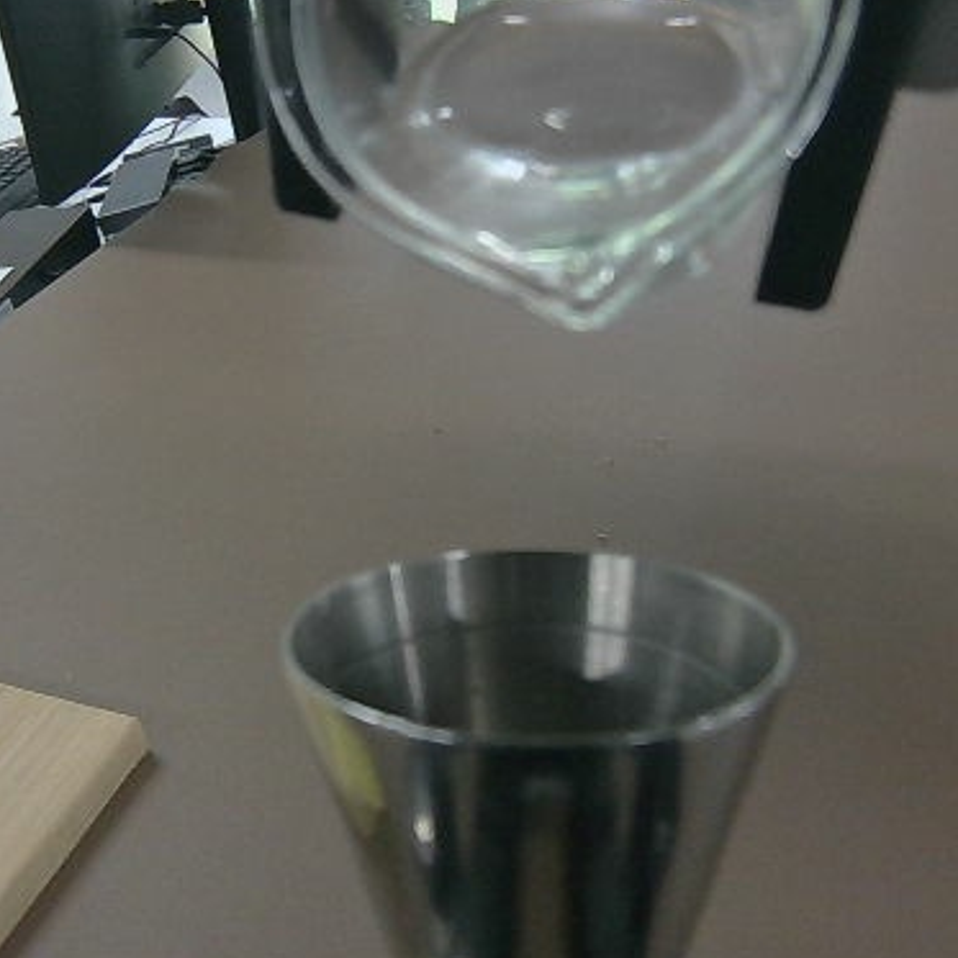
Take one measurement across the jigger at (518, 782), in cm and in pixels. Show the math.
True span ≈ 3.8 cm
Edge pixels: (330, 782), (743, 782)
Span in pixels = 743 - 330 = 413 px
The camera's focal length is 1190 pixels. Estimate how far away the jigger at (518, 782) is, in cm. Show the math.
Depth = focal length * true span / span in pixels = 1190 * 3.8 / 413 = 10.9 cm
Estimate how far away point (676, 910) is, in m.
0.108
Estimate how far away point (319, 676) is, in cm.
12.0
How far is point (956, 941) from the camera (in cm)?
35.2
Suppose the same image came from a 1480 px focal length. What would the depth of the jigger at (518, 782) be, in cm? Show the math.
Depth = focal length * true span / span in pixels = 1480 * 3.8 / 413 = 13.6 cm
